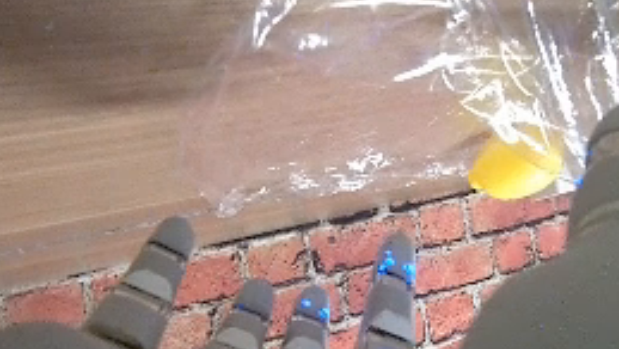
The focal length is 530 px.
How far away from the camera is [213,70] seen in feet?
0.70

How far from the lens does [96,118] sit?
23.1 centimetres

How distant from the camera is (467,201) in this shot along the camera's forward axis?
89.7cm

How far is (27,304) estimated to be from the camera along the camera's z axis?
66.2 centimetres

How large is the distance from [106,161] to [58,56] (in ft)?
0.37

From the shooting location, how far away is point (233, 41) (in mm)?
196

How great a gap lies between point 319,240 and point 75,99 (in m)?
0.61

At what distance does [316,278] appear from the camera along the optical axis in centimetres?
78.1

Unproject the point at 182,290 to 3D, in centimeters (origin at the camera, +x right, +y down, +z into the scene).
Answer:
(-16.9, 14.8, 71.8)

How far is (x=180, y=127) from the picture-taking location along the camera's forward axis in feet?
0.88

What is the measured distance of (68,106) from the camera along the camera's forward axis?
0.21m

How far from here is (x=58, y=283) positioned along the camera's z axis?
0.68 m

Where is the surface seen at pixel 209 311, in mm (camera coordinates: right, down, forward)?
(-137, 177, 724)

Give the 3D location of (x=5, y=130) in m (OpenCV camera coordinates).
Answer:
(-0.116, -0.014, 0.221)

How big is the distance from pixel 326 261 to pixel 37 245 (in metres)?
0.43
